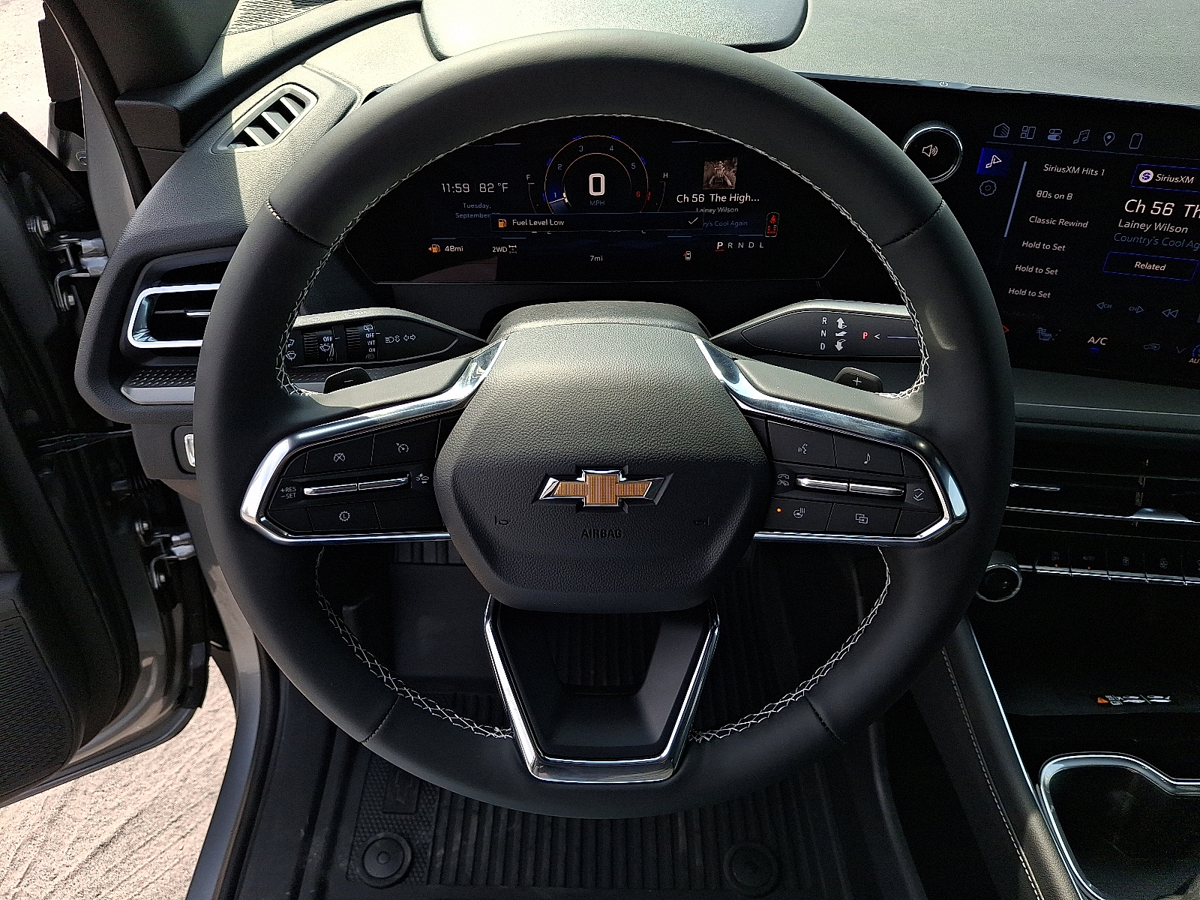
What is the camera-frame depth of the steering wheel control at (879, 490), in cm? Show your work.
Edges: (847, 487), (904, 492)
Actual span across the line of sight ≈ 2.7 cm
Span in the image = √((904 − 847)² + (492 − 487)²) = 57 px
Focal length ≈ 870 px
Distance from the camera = focal length × actual span ÷ span in the image = 870 × 2.7 ÷ 57 = 41.2 cm
